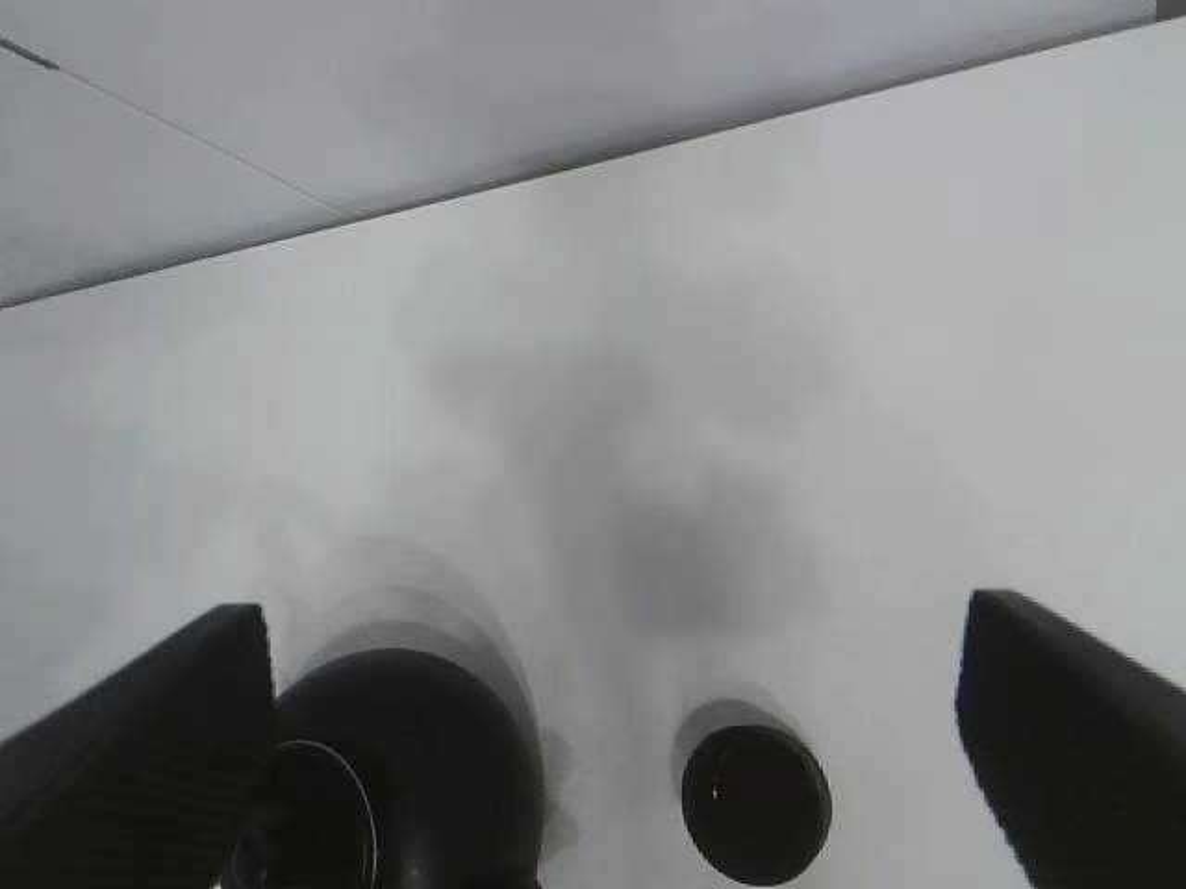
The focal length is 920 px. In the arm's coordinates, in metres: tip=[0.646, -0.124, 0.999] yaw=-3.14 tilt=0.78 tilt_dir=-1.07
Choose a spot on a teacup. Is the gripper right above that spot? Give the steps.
Teacup: pixel (755, 802)
Going straight down, the gripper lands at: (869, 682)
Error right in the image ≈ -0.041 m
Error up in the image ≈ -0.040 m
Image right, in the arm's axes = (cos(yaw), sin(yaw)) = (cos(-3.14), sin(-3.14)) = (-1.000, -0.002)
Image up, in the arm's axes = (-sin(yaw), cos(yaw)) = (0.002, -1.000)
Move = error right × image right + error up × image up = -0.041 × (-1.000, -0.002) + (-0.040) × (0.002, -1.000) = (0.041, 0.040) m
Goal = tip + move = (0.646, -0.124) + (0.041, 0.040) = (0.687, -0.084) m
Distance to move = √(0.041² + 0.040²) = 0.057 m
Lined up (within 0.02 m)? 0.057 ≥ 0.02, so no
